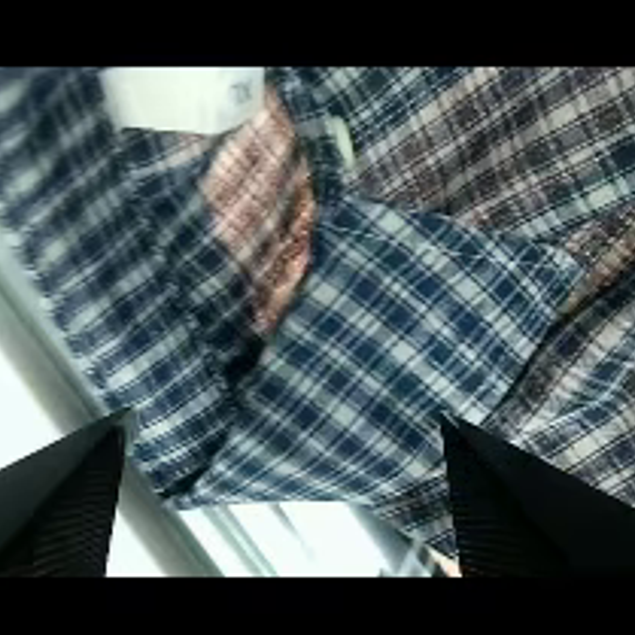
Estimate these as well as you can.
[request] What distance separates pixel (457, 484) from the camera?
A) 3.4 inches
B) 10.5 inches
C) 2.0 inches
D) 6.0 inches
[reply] D
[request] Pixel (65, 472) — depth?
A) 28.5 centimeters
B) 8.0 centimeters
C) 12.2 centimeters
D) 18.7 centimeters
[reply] C
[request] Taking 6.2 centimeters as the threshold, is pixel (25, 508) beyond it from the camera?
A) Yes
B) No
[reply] A
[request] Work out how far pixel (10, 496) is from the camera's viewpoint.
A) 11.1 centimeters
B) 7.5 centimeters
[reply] A
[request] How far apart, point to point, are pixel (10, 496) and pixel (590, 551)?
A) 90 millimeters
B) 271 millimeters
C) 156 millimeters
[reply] A
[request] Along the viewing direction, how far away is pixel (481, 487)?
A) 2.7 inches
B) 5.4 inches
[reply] B
